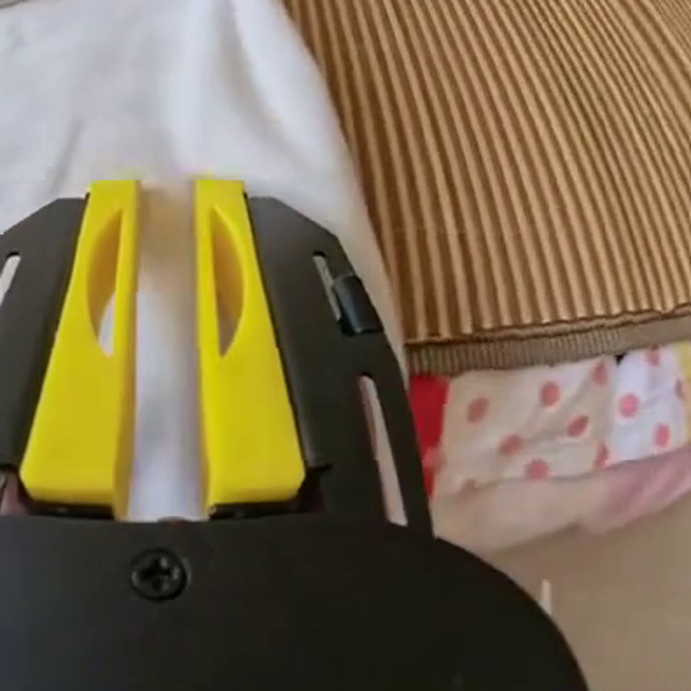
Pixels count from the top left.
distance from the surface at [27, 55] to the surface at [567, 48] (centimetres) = 32.1
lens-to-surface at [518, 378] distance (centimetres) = 20.7
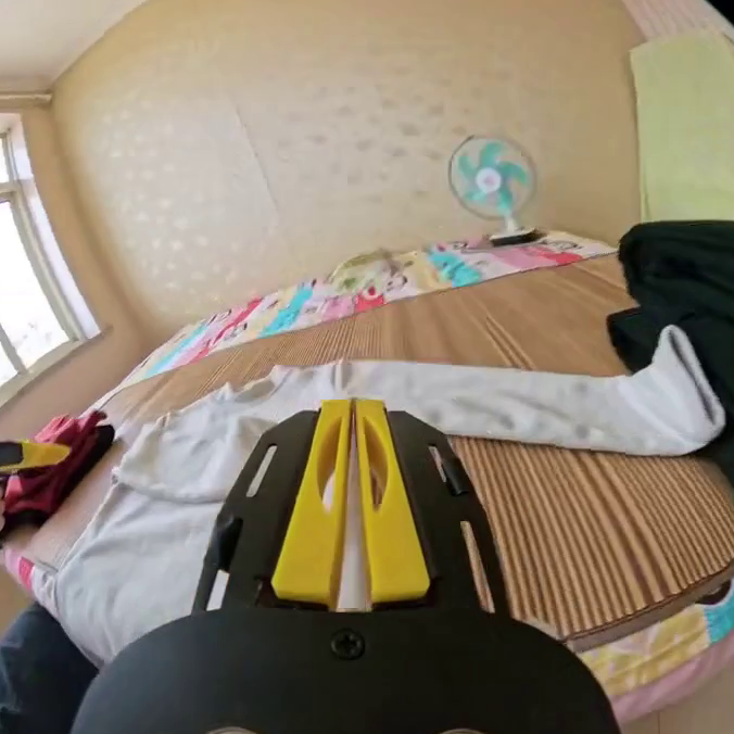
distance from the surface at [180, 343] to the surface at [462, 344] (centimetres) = 156.3
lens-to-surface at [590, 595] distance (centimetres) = 15.6
